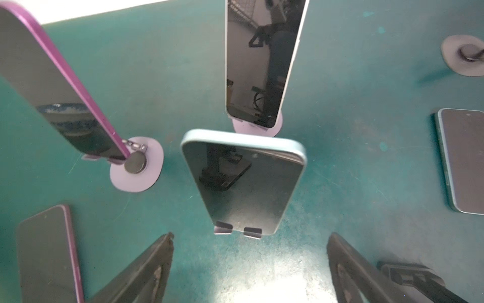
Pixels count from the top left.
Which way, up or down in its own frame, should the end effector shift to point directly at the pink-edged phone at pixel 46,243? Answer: down
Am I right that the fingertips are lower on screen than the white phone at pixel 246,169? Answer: Yes
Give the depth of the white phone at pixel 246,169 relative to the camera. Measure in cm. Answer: 10.7
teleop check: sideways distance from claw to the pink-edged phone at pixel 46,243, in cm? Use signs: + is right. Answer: -29.5
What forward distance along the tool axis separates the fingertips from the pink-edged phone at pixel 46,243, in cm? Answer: 9.8
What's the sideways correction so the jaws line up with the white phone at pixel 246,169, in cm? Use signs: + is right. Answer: -0.2
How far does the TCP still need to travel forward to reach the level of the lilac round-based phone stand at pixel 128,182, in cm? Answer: 15.4
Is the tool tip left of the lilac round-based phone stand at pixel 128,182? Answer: No
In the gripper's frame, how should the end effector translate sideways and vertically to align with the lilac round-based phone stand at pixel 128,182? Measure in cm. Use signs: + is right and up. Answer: [-19.2, -7.9]
